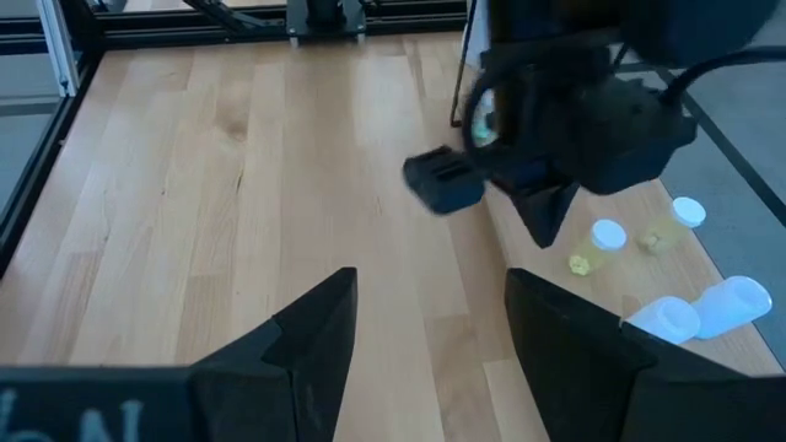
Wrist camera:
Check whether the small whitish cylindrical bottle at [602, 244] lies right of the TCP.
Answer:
Yes.
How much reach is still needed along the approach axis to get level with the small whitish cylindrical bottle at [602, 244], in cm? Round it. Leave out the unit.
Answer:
20
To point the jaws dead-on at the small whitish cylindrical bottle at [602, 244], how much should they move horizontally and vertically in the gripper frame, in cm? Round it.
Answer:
16 to the right, 8 down
